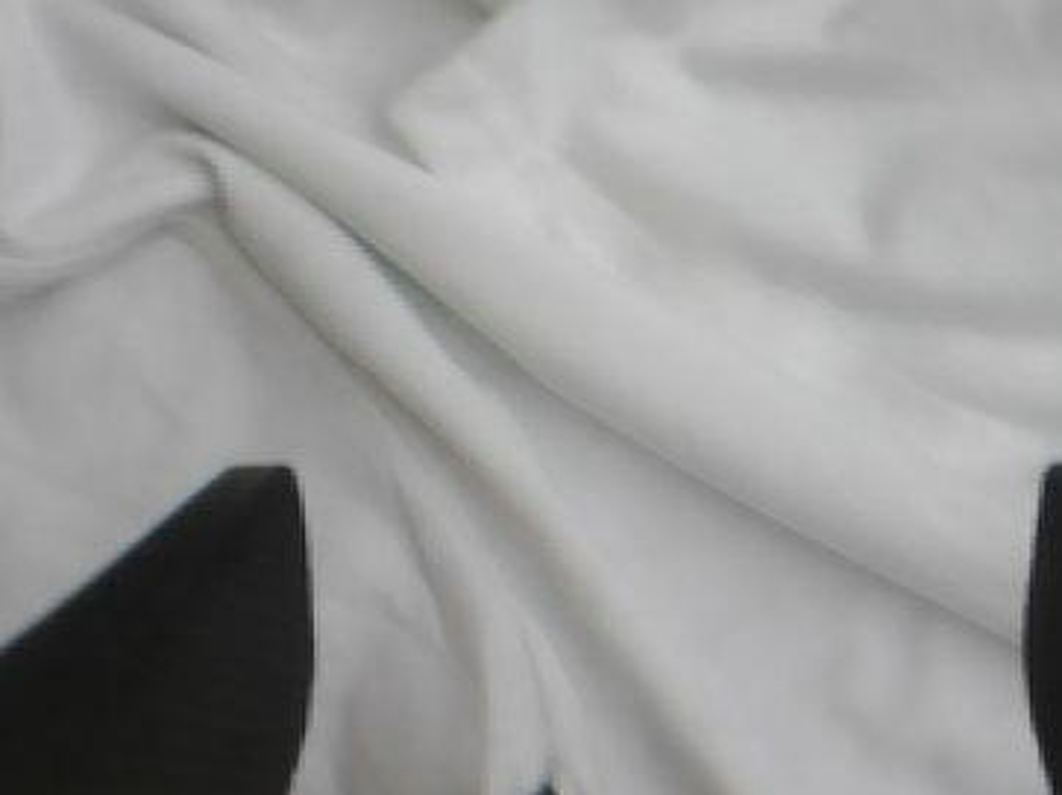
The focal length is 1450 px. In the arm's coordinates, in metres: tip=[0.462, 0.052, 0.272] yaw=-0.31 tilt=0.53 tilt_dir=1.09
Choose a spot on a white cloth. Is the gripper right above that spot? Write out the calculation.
White cloth: at (670, 221)
Going straight down, the gripper lands at: (593, 476)
Offset right in the picture ≈ 0.017 m
Offset up in the picture ≈ 0.054 m
Picture right, in the arm's axes = (cos(yaw), sin(yaw)) = (cos(-0.31), sin(-0.31)) = (0.952, -0.305)
Picture up, in the arm's axes = (-sin(yaw), cos(yaw)) = (0.305, 0.952)
Move = offset right * picture right + offset up * picture up = 0.017 * (0.952, -0.305) + 0.054 * (0.305, 0.952) = (0.033, 0.046) m
Goal = tip + move = (0.462, 0.052) + (0.033, 0.046) = (0.495, 0.098) m
Length of the move = sqrt(0.033^2 + 0.046^2) = 0.057 m
Lined up (within 0.02 m)? 0.057 >= 0.02, so no
